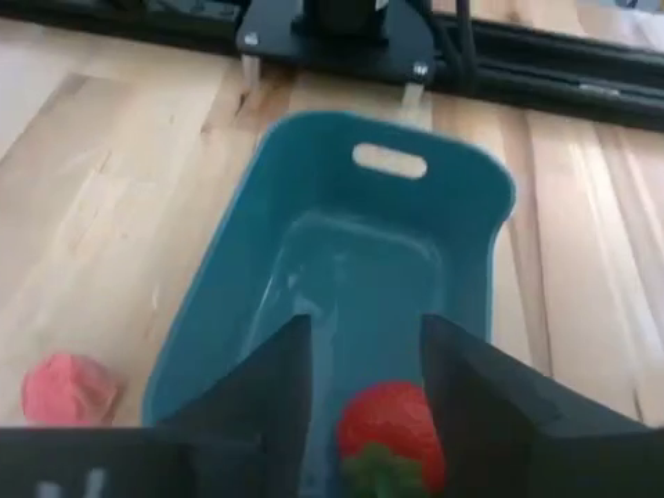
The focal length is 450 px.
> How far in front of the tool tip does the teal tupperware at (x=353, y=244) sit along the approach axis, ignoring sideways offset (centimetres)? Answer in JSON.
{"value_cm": 11.5}
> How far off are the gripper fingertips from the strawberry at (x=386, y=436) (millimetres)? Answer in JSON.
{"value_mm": 54}
